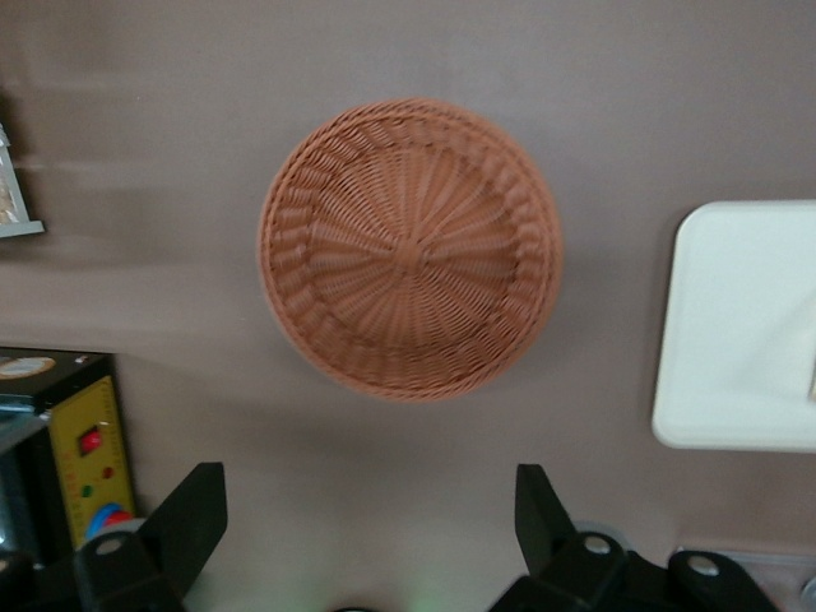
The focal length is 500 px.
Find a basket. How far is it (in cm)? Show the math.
Pixel: (411, 247)
Opposite edges: (275, 177), (544, 321)
Apparent size = √((544 − 275)² + (321 − 177)²) = 305 px
Real size ≈ 28.8 cm
Depth = focal length × real size / apparent size = 500 × 28.8 / 305 = 47.2 cm
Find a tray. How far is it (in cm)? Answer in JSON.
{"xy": [741, 332], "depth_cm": 51.4}
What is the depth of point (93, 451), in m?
0.567
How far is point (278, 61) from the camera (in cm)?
48.6
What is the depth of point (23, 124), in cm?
53.0
